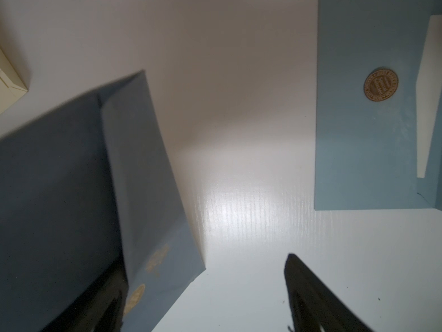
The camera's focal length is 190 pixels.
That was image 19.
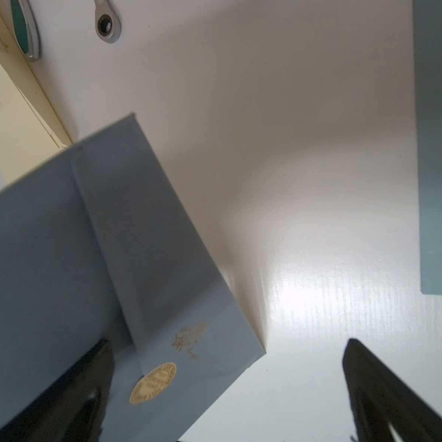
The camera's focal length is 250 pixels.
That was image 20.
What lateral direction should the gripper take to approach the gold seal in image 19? right
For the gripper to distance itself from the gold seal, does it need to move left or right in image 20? right
